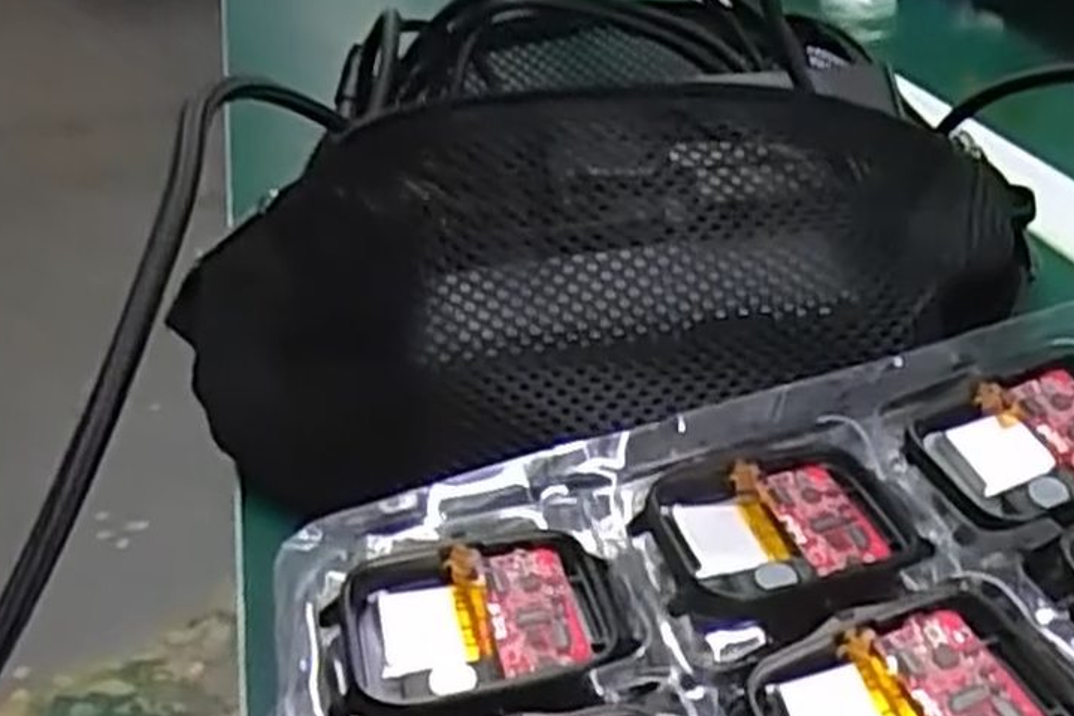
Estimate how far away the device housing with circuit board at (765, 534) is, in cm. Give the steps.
Opposite edges: (656, 539), (897, 507)
Real size ≈ 4.4 cm
Size in the image = √((897 - 656)² + (539 - 507)²) = 243 px
Focal length ≈ 1170 px
Depth = focal length · real size / size in the image = 1170 · 4.4 / 243 = 21.2 cm
